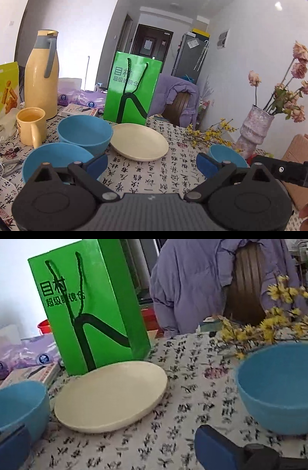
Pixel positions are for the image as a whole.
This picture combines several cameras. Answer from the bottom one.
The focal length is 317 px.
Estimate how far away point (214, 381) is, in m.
0.50
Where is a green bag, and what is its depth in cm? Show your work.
Location: (89, 312)
Opposite edges: (48, 319), (135, 292)
Size in pixels = √((135 − 48)² + (319 − 292)²) = 91 px
True size ≈ 18.7 cm
Depth = focal length × true size / size in pixels = 317 × 18.7 / 91 = 65.1 cm
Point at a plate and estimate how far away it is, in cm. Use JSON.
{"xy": [112, 396], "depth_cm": 55.5}
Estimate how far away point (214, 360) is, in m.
0.56
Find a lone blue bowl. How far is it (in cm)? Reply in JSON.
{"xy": [293, 388], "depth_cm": 38.1}
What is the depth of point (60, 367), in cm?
73.8
